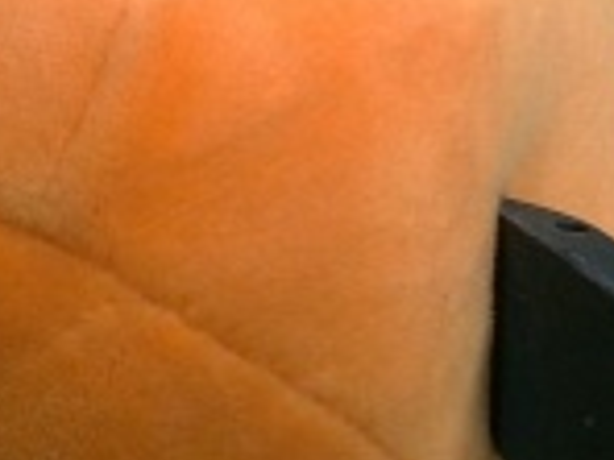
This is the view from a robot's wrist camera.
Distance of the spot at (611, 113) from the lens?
About 11.0 cm

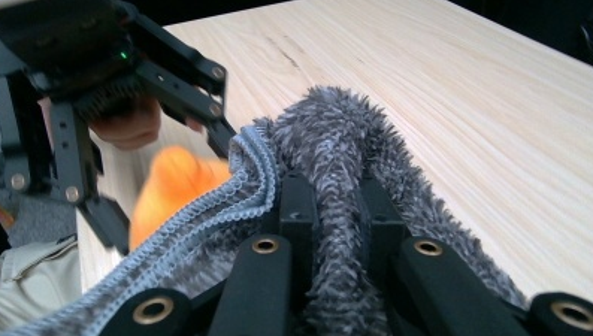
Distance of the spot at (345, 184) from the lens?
About 9.1 cm

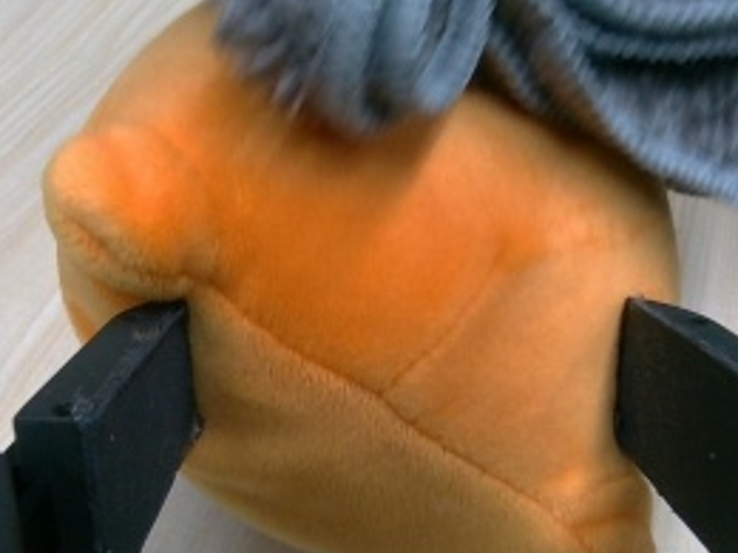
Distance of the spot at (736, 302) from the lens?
About 19.2 cm

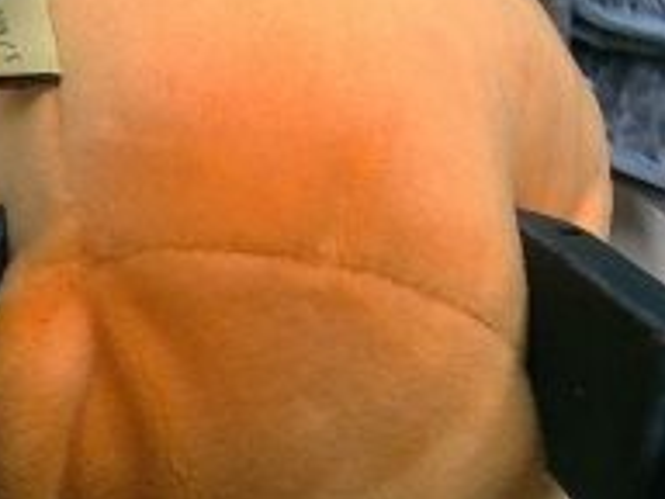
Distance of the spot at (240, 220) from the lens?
About 7.1 cm

